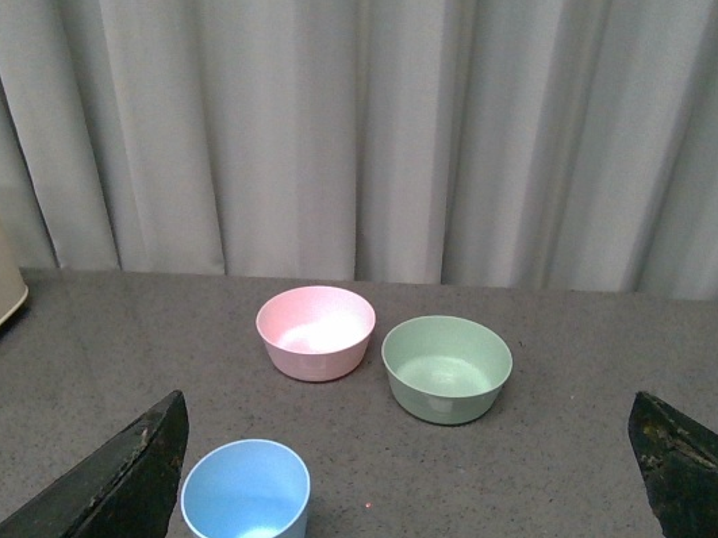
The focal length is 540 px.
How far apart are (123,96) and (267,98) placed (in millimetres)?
156

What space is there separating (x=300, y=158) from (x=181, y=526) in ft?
1.32

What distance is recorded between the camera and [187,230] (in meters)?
0.69

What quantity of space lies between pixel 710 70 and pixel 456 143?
0.28m

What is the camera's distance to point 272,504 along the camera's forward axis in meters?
0.37

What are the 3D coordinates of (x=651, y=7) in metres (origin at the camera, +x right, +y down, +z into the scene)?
(0.301, -0.270, 0.562)

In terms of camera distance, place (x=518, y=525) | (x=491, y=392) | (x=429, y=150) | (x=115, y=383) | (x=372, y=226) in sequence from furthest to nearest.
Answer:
(x=372, y=226) → (x=429, y=150) → (x=115, y=383) → (x=491, y=392) → (x=518, y=525)

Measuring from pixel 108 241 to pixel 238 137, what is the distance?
9.49 inches

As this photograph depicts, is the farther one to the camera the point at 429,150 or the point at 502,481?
the point at 429,150

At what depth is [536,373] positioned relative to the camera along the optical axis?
0.55 meters

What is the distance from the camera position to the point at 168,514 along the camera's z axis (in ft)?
0.29

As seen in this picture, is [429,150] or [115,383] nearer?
[115,383]

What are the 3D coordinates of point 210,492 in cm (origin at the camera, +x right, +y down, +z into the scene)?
(-9.7, 14.6, 34.4)

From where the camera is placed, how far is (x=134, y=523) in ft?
0.26

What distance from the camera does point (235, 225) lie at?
2.286 ft

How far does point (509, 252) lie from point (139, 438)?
2.151 feet

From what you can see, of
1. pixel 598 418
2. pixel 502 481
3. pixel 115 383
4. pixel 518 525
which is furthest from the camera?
pixel 115 383

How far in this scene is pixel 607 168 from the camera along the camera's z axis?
2.134 ft

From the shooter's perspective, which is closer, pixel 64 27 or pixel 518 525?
pixel 518 525

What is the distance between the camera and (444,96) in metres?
0.59

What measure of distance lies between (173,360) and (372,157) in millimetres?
326

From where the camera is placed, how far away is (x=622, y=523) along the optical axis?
39.5 cm

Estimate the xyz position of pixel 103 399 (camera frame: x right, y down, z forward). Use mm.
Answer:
(-245, 125, 507)
